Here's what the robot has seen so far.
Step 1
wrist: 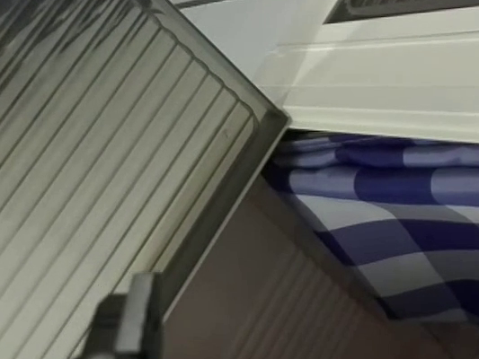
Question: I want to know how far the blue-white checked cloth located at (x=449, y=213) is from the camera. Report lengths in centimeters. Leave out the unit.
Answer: 33.6

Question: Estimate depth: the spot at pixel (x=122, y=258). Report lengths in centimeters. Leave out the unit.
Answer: 32.9

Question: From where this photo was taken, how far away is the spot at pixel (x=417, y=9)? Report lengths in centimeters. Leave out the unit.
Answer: 31.9

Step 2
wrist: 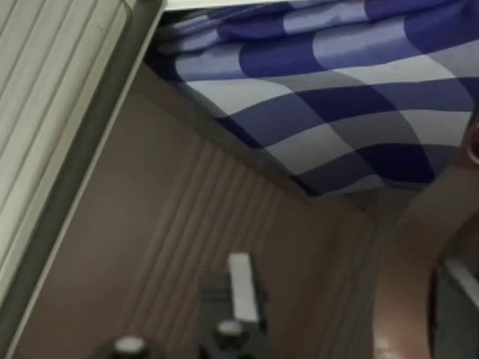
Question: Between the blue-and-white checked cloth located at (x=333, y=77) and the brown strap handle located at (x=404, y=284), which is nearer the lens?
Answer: brown strap handle

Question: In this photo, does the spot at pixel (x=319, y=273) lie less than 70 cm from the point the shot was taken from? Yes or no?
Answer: yes

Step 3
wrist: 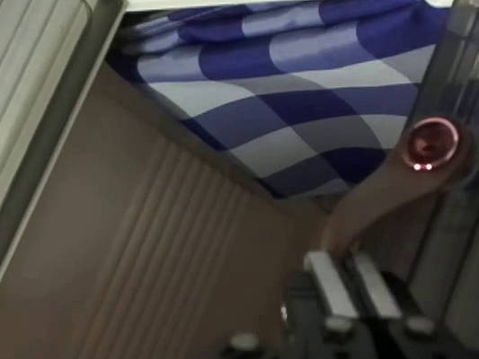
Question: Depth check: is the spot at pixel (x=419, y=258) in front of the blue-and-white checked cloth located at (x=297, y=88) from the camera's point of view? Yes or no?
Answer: yes

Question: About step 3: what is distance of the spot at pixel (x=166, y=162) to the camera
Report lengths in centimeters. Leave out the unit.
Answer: 42.7

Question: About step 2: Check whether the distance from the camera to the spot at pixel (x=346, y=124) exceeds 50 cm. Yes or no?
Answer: no

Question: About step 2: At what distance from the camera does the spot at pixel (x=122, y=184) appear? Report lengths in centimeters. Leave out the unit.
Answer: 39.1

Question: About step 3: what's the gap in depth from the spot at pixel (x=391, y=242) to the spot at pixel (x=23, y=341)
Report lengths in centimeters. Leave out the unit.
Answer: 20.1

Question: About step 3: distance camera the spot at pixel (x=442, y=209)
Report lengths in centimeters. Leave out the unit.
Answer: 16.3

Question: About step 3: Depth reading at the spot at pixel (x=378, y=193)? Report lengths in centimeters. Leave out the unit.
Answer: 16.4

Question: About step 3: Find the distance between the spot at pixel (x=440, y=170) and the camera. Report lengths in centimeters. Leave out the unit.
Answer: 16.0

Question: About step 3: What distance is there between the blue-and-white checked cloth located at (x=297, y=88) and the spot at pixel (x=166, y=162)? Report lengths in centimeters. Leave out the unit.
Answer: 13.6

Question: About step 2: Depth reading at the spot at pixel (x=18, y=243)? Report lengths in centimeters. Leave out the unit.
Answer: 31.0

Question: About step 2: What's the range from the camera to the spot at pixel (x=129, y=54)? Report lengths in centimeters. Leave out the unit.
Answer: 33.0

